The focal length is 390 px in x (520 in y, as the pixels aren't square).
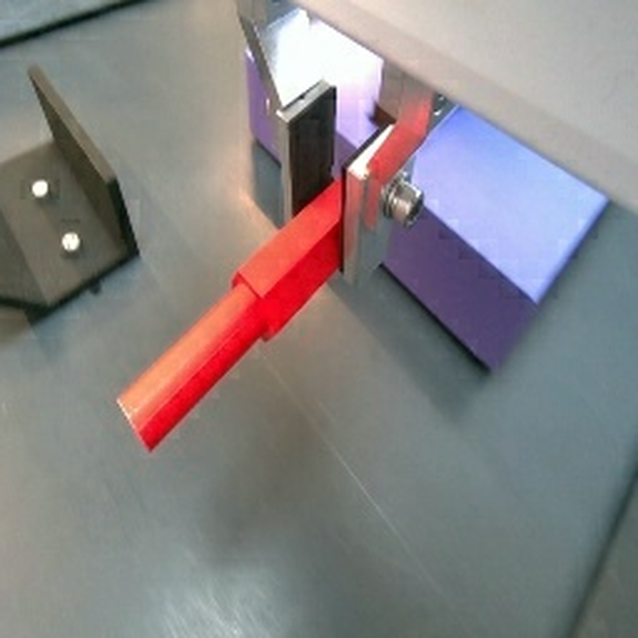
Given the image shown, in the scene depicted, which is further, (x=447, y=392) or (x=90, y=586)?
(x=447, y=392)

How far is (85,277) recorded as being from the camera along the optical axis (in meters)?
0.235

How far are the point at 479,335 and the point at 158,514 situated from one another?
0.182m

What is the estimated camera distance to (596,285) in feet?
0.881

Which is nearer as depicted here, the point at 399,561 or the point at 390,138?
the point at 390,138

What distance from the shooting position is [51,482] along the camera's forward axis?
18.5cm

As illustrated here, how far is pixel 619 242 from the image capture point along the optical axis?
11.43 inches

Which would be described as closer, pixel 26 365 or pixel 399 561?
pixel 399 561

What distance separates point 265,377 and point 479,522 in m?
0.123

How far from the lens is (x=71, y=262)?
0.786 ft

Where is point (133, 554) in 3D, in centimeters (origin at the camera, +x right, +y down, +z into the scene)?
(-8.0, 7.9, 17.3)

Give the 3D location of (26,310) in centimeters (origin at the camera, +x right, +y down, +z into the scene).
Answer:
(-16.1, -0.3, 21.7)

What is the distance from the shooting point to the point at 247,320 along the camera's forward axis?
0.131 meters

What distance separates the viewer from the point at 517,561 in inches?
7.14

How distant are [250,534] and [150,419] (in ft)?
0.278

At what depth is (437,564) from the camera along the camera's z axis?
179 mm

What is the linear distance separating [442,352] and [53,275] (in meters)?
0.238

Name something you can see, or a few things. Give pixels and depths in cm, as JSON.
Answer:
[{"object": "peg", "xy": [230, 327], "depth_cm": 12.9}]
